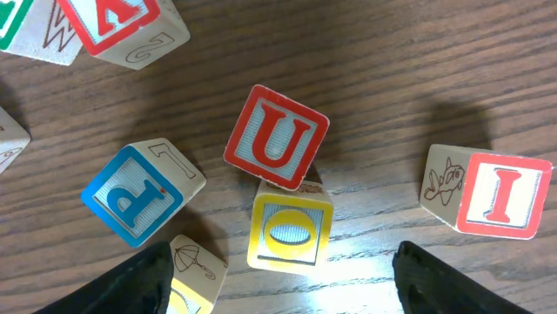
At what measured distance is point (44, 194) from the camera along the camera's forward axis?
0.450ft

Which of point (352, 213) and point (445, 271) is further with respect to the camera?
point (352, 213)

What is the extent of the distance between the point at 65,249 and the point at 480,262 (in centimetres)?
20.7

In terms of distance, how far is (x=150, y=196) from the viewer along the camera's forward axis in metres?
0.105

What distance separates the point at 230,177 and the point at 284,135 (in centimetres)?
4.5

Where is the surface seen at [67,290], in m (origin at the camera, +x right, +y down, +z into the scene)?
(-0.110, 0.068, 0.144)

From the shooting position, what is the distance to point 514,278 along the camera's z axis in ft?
0.455

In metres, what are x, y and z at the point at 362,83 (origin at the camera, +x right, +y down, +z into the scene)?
(0.037, -0.033, 0.126)

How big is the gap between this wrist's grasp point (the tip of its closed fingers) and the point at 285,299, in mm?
61

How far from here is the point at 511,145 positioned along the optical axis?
0.129 m

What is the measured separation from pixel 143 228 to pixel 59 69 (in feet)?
0.282

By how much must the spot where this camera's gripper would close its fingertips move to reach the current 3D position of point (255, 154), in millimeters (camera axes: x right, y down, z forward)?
(-8, -35, 6)

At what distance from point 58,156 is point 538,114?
0.224 meters

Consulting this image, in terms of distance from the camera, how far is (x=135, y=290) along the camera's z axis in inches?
3.00

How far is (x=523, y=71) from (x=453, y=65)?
0.031m

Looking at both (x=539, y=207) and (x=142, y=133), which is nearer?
(x=539, y=207)

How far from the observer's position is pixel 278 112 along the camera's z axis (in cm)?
9.9

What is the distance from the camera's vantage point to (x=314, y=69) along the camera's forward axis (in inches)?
4.96

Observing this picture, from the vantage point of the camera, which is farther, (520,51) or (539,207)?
(520,51)

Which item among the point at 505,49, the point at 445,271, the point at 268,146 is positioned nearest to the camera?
the point at 445,271

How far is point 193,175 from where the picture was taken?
123 mm

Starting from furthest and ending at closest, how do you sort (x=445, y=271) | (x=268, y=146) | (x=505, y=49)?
(x=505, y=49), (x=268, y=146), (x=445, y=271)

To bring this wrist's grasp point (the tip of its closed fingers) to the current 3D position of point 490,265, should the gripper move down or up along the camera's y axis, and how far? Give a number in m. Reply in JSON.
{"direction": "down", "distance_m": 0.020}

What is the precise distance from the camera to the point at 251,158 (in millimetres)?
101

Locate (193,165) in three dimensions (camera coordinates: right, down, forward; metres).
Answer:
(-0.041, 0.004, 0.133)

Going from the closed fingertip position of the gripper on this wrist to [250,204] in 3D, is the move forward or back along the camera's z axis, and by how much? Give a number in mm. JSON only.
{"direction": "forward", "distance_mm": 40}

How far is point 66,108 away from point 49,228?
0.061 metres
